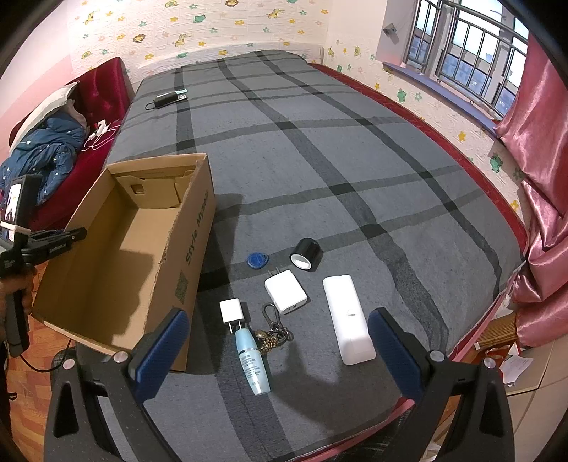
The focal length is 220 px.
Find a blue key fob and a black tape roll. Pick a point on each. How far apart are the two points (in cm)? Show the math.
Blue key fob: pixel (254, 259), depth: about 33.2 cm
Black tape roll: pixel (305, 254), depth: about 31.5 cm
Offset in the image plane: about 7.7 cm
Depth offset = 33.2 - 31.5 = 1.7 cm
Total distance = sqrt(offset in the image plane^2 + depth offset^2) = sqrt(7.7^2 + 1.7^2) = 7.9 cm
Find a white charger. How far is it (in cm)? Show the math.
Position in the image: (286, 291)
Opposite edges: (276, 274), (295, 309)
Span in pixels = sqrt((295 - 276)^2 + (309 - 274)^2) = 40 px
Actual span: about 5.5 cm
Depth = focal length * actual span / span in pixels = 220 * 5.5 / 40 = 30.2 cm
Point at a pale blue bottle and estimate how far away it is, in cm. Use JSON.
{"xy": [252, 359], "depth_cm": 23.2}
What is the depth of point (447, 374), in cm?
5.0
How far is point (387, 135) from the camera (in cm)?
60.6
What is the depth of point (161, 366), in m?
0.072
